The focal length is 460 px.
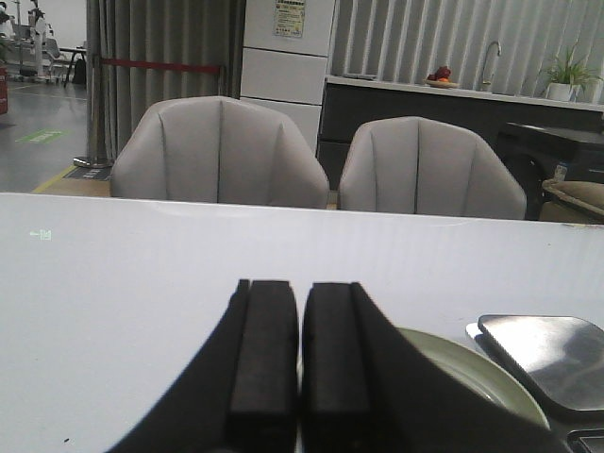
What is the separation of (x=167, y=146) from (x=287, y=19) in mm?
2325

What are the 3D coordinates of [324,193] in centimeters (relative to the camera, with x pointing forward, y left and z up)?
(109.6, -5.1, 2.8)

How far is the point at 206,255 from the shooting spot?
64.8 centimetres

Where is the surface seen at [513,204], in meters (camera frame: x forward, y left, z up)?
(1.160, -0.526, 0.003)

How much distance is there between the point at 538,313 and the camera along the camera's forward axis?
0.588 m

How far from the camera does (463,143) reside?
1248 millimetres

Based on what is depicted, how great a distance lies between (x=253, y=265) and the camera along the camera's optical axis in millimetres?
631

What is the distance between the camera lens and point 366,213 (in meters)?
0.913

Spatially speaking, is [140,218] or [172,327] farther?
[140,218]

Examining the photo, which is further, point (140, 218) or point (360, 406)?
point (140, 218)

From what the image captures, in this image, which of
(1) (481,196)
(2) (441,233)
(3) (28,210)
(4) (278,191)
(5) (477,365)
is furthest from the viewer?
(1) (481,196)

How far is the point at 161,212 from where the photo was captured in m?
0.793

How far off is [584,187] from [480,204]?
807 mm

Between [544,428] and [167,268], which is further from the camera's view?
[167,268]

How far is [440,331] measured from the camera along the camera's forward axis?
1.702 ft

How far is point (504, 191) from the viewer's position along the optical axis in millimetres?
1173

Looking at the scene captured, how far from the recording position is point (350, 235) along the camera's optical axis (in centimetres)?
78.9

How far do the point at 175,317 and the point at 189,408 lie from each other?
446 mm

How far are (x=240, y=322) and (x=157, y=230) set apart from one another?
2.152 ft

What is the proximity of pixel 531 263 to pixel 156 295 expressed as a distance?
583 mm

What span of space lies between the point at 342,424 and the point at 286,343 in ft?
0.058

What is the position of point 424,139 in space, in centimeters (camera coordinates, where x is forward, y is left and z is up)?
(126.5, -33.1, 18.1)

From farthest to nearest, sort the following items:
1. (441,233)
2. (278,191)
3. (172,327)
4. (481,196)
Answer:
(481,196) → (278,191) → (441,233) → (172,327)
